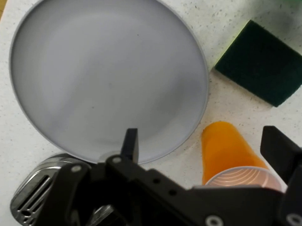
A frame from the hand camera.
Please determine whether point column 209, row 109 is closer to the camera than the sponge seen at column 265, row 63. Write 1 for yes and 0 for no.

0

Estimate the distance between the camera and the plate seen at column 104, row 69. Answer in a sentence.

The z-distance from the camera to the plate seen at column 104, row 69 is 12.3in.

What is the depth value of point column 151, row 87? Answer in a sentence.

In camera coordinates, point column 151, row 87 has a depth of 12.8in.

Which is the more faraway one, point column 57, row 180 or point column 256, row 31? Answer in a sentence.

Of point column 57, row 180 and point column 256, row 31, the one farther from the camera is point column 256, row 31.

Give me the depth of point column 201, row 117. Answer in a sentence.

The picture puts point column 201, row 117 at a depth of 12.9in.

Depth of point column 57, row 29 from the viewer? Answer in a sentence.

The z-distance from the camera to point column 57, row 29 is 11.3in.

